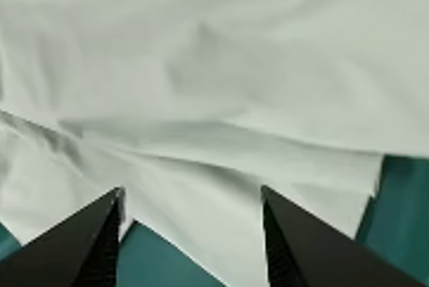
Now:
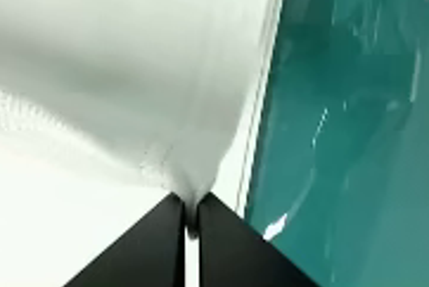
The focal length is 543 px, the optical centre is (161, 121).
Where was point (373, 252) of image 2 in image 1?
out of view
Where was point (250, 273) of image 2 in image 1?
on the gripper
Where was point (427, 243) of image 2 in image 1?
out of view
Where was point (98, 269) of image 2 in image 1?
on the gripper
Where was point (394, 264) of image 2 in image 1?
out of view
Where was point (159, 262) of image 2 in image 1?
on the gripper
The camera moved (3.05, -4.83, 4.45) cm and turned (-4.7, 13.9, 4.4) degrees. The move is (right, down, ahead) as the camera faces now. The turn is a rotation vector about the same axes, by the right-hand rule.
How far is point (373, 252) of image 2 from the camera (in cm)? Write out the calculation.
Same point in image 1: out of view, so can't triangulate
Estimated depth ~ 28.4 cm
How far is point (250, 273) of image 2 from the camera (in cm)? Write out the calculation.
Same point in image 1: it moves with the camera, so can't triangulate
Estimated depth ~ 11.0 cm
